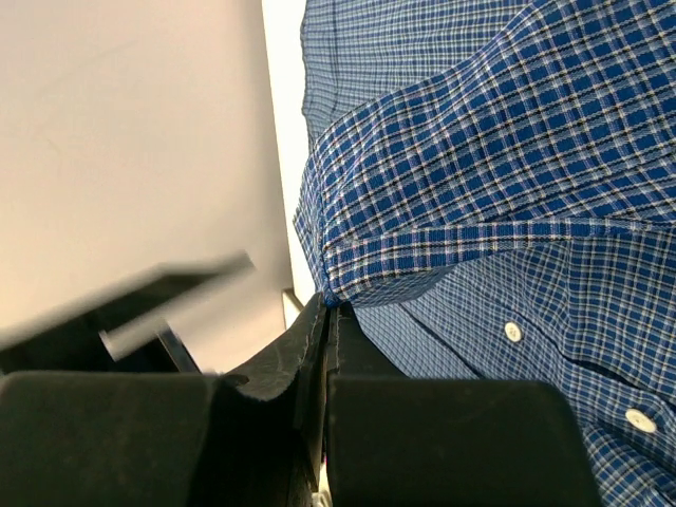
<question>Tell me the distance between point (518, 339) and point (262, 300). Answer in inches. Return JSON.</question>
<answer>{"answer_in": 23.2}</answer>
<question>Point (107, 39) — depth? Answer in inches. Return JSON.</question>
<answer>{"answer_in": 21.1}</answer>
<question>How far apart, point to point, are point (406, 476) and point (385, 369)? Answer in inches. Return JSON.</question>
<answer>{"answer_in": 2.1}</answer>
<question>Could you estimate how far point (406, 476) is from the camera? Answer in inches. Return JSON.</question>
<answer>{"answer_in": 1.1}</answer>
